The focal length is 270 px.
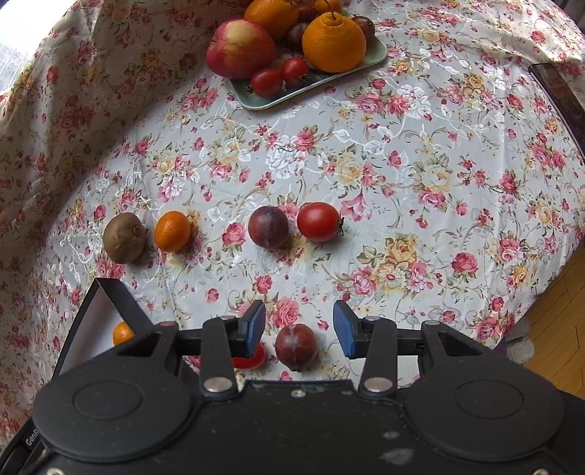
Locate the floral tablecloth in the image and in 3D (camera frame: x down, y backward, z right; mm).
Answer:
[402,164], at (-70, -234, 95)

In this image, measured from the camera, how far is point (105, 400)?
4.1cm

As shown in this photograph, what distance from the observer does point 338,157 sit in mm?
245

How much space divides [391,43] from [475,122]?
14.1cm

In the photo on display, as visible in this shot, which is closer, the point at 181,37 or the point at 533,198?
the point at 533,198

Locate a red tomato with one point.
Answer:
(251, 360)

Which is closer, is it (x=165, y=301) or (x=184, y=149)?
(x=165, y=301)

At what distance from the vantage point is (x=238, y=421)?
45 mm

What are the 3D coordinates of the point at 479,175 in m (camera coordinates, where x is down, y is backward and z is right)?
(-0.063, -0.221, 0.176)

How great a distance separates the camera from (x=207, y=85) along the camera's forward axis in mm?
284

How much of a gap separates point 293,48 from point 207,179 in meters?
0.185

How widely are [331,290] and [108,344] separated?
0.274 meters

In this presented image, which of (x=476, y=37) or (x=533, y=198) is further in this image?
(x=476, y=37)

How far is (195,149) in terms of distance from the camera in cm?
27.1

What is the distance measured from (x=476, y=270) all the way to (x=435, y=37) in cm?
28.2

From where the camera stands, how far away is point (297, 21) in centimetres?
24.9

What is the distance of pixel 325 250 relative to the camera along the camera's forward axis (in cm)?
23.5

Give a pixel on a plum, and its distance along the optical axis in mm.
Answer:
[295, 347], 200 mm

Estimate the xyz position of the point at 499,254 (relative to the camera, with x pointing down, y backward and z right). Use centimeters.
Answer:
(1.4, -20.9, 18.9)

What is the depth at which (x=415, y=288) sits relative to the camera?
0.718ft
